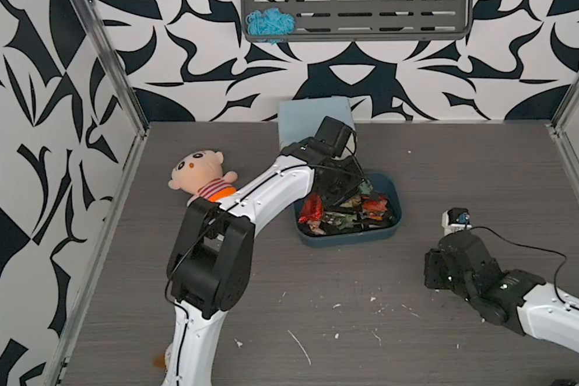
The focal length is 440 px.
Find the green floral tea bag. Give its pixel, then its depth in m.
(351, 221), 0.969 m
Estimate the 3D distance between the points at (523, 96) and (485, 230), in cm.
58.1
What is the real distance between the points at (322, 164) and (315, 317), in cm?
35.6
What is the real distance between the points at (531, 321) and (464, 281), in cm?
11.1
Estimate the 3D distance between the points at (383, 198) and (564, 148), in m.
0.571
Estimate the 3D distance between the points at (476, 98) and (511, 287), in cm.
70.2
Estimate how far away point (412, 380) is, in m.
0.812
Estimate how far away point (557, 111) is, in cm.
123.8
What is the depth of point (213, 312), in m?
0.562
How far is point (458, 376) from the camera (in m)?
0.822
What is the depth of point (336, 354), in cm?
84.8
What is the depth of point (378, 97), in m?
1.212
